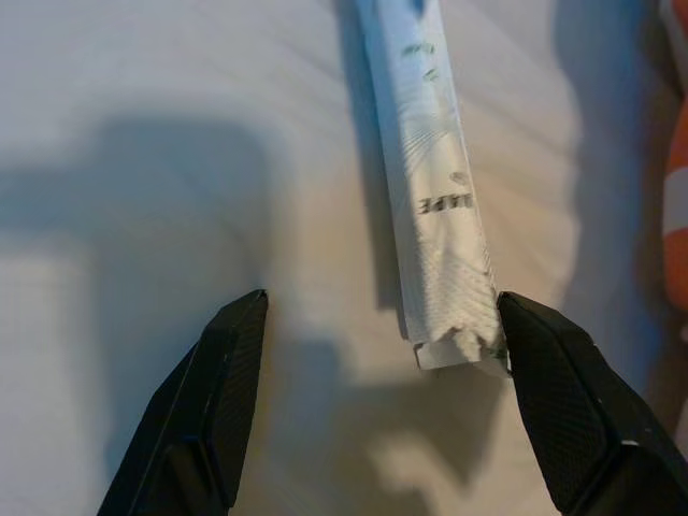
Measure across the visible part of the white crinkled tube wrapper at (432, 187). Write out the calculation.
Real size: about 1.9 cm
Edge pixels: (389, 195), (471, 181)
Size in the image = sqrt((471 - 389)^2 + (195 - 181)^2) = 83 px
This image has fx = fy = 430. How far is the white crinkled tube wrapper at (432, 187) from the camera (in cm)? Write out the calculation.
Distance from the camera = focal length * real size / size in the image = 430 * 1.9 / 83 = 9.8 cm
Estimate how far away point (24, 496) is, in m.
0.083
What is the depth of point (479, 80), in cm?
14.0
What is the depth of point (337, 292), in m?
0.111
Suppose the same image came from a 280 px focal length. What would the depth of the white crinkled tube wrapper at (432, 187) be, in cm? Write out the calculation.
Distance from the camera = focal length * real size / size in the image = 280 * 1.9 / 83 = 6.4 cm
